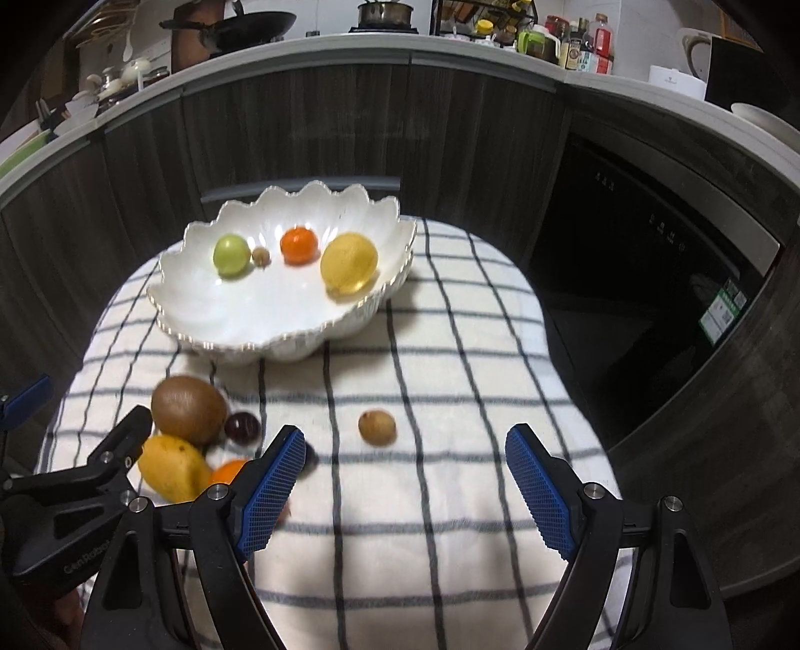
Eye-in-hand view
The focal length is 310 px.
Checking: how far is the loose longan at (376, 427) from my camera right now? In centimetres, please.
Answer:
20.7 centimetres or so.
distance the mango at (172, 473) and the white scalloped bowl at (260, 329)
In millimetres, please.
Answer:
~164 millimetres
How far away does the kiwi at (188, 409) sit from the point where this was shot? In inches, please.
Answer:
It's roughly 7.0 inches from the lens.
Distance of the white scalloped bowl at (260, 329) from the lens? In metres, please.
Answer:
Close to 0.277 metres.
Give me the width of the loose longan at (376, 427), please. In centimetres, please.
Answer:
Close to 2.7 centimetres.
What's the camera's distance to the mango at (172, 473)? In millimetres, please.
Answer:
About 146 millimetres from the camera.
